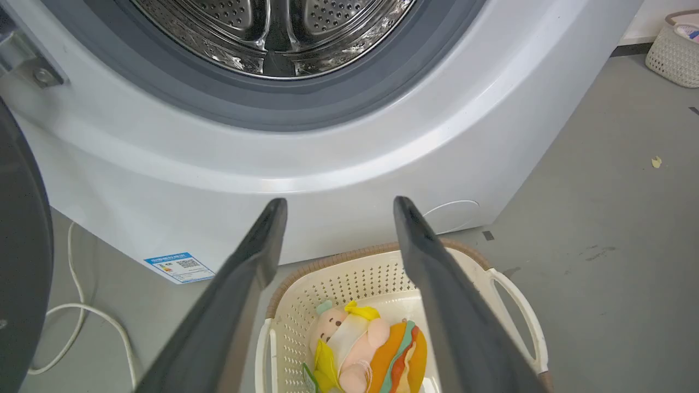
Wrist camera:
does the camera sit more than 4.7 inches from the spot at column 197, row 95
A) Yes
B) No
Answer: A
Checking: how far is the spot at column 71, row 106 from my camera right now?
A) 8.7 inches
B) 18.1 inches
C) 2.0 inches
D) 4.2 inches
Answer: A
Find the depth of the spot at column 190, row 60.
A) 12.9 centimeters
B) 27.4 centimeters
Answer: B
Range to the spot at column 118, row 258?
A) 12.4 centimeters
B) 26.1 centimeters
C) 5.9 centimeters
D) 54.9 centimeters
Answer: D
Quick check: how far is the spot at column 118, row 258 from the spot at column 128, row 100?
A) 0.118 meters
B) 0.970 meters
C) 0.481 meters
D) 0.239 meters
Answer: C
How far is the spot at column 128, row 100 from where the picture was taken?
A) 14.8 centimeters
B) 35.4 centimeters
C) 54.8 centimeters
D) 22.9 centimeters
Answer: D
